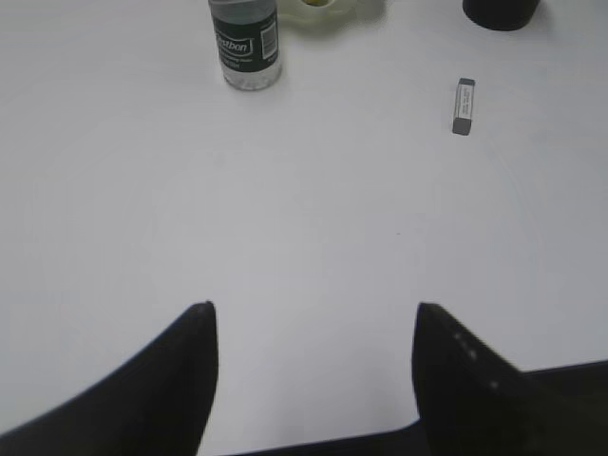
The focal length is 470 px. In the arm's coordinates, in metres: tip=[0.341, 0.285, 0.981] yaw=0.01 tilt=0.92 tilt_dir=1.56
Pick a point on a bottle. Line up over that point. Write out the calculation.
Bottle: pixel (243, 23)
Where the gripper would land: (299, 440)
Error right in the image ~ -0.054 m
Error up in the image ~ 0.311 m
Image right, in the arm's axes = (cos(yaw), sin(yaw)) = (cos(0.01), sin(0.01)) = (1.000, 0.010)
Image up, in the arm's axes = (-sin(yaw), cos(yaw)) = (-0.010, 1.000)
Move = error right * image right + error up * image up = -0.054 * (1.000, 0.010) + 0.311 * (-0.010, 1.000) = (-0.057, 0.310) m
Target = tip + move = (0.341, 0.285) + (-0.057, 0.310) = (0.284, 0.595) m
Length of the move = sqrt((-0.057)**2 + 0.310**2) = 0.315 m
Lined up before the move (within 0.02 m)? 0.315 >= 0.02, so no
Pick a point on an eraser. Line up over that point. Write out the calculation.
Eraser: pixel (463, 113)
Where the gripper would land: (299, 440)
Error right in the image ~ 0.148 m
Error up in the image ~ 0.275 m
Image right, in the arm's axes = (cos(yaw), sin(yaw)) = (cos(0.01), sin(0.01)) = (1.000, 0.010)
Image up, in the arm's axes = (-sin(yaw), cos(yaw)) = (-0.010, 1.000)
Move = error right * image right + error up * image up = 0.148 * (1.000, 0.010) + 0.275 * (-0.010, 1.000) = (0.145, 0.276) m
Target = tip + move = (0.341, 0.285) + (0.145, 0.276) = (0.486, 0.561) m
Length of the move = sqrt(0.145**2 + 0.276**2) = 0.312 m
Lined up before the move (within 0.02 m)? 0.312 >= 0.02, so no
